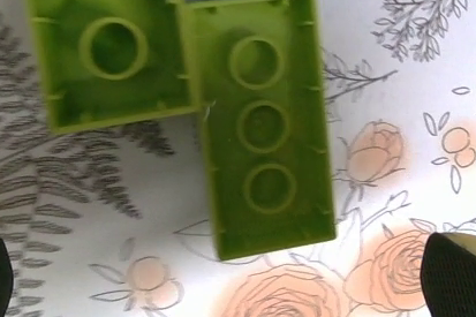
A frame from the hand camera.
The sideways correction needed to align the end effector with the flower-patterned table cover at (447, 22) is 6.7 cm to the right.
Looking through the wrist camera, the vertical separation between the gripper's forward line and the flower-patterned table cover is 3.4 cm up.
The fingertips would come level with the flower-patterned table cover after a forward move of 5.5 cm.
